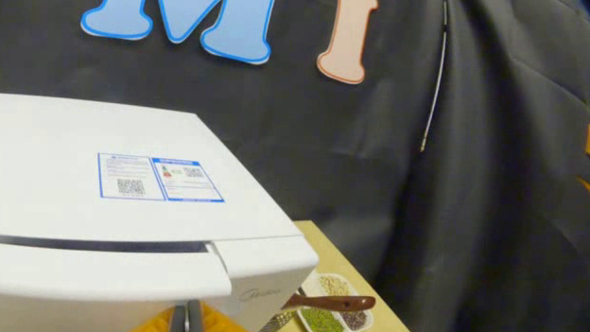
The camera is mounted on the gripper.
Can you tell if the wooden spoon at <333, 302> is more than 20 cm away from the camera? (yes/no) yes
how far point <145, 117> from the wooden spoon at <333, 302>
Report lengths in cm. 32.3 cm
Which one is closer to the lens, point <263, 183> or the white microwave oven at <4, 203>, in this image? the white microwave oven at <4, 203>
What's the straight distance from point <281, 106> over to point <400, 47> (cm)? 44.5 cm
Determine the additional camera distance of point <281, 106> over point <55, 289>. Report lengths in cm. 53.3 cm
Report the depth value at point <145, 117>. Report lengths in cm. 31.3 cm
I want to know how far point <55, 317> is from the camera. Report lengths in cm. 9.6 cm
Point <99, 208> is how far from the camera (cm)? 14.8 cm
